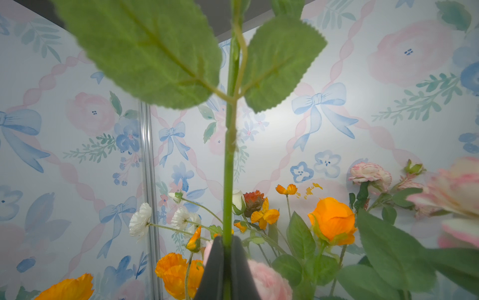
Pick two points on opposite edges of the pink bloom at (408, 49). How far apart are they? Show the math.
Real span ≈ 12.7 cm
Endpoints: (400, 30), (422, 79)
Span in pixels = √((422 - 400)² + (79 - 30)²) = 54 px
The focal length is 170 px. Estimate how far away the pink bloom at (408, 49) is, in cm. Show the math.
Distance from the camera = focal length × real span / span in pixels = 170 × 12.7 / 54 = 40.0 cm
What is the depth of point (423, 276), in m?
0.10
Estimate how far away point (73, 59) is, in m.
0.54
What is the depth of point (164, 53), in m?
0.06
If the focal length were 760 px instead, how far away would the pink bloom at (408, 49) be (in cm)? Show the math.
Distance from the camera = focal length × real span / span in pixels = 760 × 12.7 / 54 = 178.7 cm
